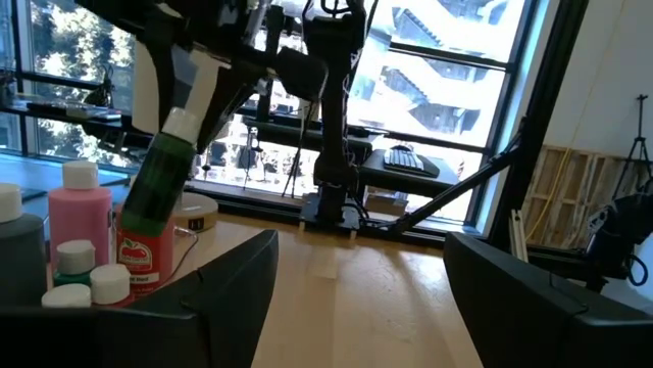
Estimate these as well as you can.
> To come at the white cap at 68,295 from its side facing away from the gripper, should you approach it from its right or left, in the camera's view? Answer in JSON.
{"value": "left"}
> Seen from the camera, to align the gripper with the small green bottle at 157,188, should I move the small green bottle at 157,188 right or left? Answer in JSON.
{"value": "right"}
> Suppose you stand behind the camera facing the same way. Which shoulder, right or left, is the white cap at 68,295 farther from? Answer in JSON.
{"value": "right"}
